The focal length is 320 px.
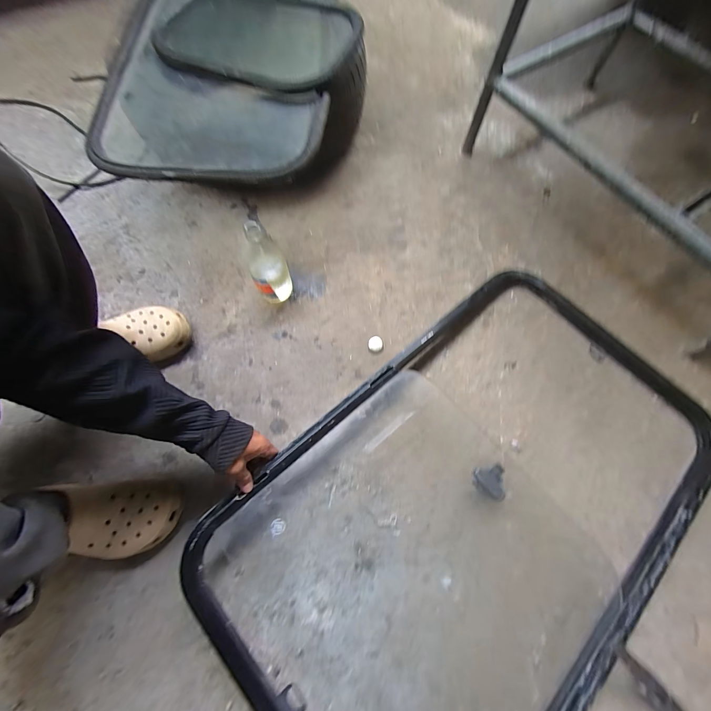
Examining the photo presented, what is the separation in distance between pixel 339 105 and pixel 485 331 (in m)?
0.542

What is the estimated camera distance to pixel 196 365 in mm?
608

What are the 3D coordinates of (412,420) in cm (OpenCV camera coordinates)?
(9.8, 11.3, 55.4)

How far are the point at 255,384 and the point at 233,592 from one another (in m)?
0.319

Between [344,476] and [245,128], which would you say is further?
[245,128]

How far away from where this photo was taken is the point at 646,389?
0.589m

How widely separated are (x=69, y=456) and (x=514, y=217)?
99.6 cm

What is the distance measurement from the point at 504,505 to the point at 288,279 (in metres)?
0.553

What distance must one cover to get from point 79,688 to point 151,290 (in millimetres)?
634

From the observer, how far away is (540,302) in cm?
64.6

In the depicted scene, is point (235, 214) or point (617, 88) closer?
point (235, 214)

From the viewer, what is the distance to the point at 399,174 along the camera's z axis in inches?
30.01

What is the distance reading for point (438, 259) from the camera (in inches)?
27.31

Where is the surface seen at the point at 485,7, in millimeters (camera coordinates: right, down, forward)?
(467, -1250, 1155)

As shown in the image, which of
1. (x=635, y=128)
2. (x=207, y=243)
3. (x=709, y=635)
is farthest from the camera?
(x=635, y=128)

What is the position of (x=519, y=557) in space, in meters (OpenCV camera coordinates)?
(0.253, 0.310, 0.496)

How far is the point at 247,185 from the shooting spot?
29.85 inches

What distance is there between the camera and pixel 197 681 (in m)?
0.444

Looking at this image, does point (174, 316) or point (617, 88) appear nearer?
point (174, 316)

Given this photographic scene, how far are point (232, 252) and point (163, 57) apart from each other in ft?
1.307

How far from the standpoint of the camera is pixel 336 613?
473 millimetres

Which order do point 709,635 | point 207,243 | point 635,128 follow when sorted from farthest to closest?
1. point 635,128
2. point 207,243
3. point 709,635

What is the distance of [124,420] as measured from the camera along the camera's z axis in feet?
1.220
